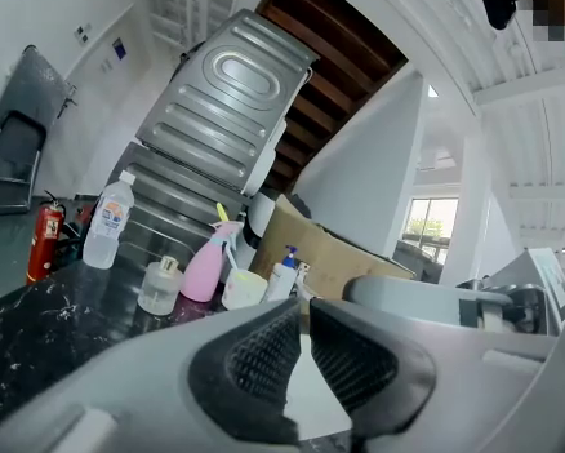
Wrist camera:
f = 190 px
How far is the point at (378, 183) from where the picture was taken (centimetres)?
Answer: Roughly 125 centimeters.
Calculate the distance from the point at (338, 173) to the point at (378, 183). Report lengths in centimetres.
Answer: I'd say 60 centimeters.
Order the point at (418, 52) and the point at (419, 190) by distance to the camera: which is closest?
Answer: The point at (418, 52), I think.
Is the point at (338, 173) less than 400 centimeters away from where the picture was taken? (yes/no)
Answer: yes
